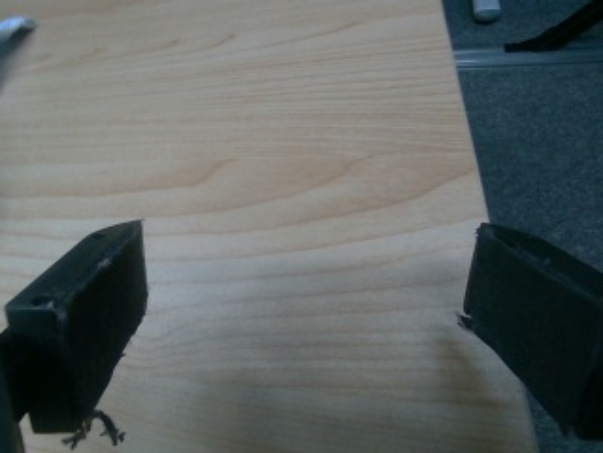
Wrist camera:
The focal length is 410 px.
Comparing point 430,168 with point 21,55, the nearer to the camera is point 430,168.
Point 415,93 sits 17.3 centimeters from the camera.
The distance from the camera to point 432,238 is 13.2 centimeters.
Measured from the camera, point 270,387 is 10.9 centimeters away.
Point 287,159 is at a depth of 15.9 centimeters.
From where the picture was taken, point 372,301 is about 12.1 centimeters away.
